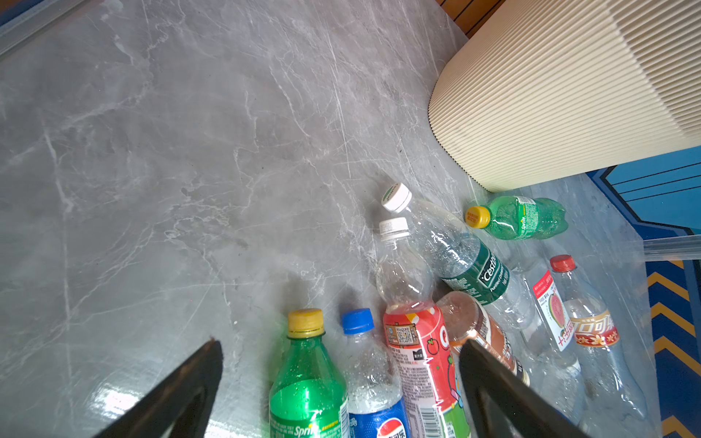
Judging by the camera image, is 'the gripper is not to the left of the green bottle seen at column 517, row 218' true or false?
False
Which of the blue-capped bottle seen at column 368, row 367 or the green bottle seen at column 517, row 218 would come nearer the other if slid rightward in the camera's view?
The blue-capped bottle
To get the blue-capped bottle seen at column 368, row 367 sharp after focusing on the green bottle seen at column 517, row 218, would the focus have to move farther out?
No
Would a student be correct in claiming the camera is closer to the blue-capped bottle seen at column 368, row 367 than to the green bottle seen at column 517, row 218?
Yes
